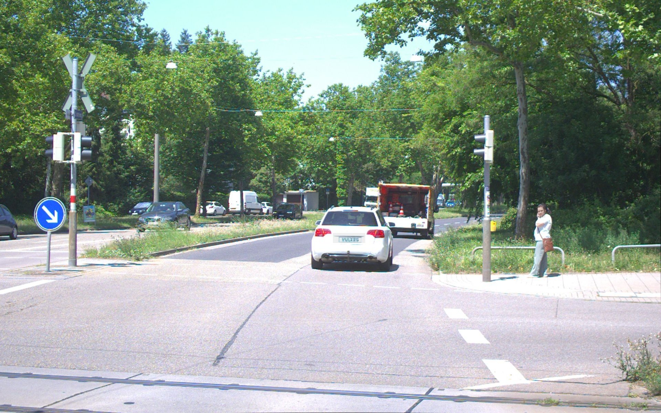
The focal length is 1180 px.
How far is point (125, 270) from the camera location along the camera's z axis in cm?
2331

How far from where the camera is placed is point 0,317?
14198mm

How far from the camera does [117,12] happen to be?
69.5 m

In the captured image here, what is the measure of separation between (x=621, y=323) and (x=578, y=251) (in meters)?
12.9

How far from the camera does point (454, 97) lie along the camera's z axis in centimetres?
4879

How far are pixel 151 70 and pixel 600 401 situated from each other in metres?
65.1

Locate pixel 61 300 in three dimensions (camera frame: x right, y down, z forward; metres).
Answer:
(-3.80, 1.39, 16.76)

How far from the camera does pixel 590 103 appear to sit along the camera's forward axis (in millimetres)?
42212

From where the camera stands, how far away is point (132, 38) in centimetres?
7089

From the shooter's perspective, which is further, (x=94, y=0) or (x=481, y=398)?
(x=94, y=0)

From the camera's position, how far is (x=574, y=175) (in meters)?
40.0

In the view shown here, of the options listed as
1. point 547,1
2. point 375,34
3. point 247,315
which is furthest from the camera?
point 375,34

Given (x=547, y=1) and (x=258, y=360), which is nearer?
(x=258, y=360)

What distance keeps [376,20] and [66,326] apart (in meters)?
22.9

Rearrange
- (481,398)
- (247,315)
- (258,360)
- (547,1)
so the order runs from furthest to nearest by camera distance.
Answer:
(547,1)
(247,315)
(258,360)
(481,398)

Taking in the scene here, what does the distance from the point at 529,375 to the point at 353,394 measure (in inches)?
73.8

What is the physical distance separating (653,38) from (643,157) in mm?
16951

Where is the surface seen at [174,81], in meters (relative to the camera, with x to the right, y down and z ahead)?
(-8.66, -6.75, 66.43)

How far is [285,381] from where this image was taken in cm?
1003

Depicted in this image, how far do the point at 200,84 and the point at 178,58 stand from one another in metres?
2.50

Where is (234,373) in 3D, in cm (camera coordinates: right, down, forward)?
(-83, 151, 1046)

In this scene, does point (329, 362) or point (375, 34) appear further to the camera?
point (375, 34)

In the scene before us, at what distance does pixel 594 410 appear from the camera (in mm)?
8788
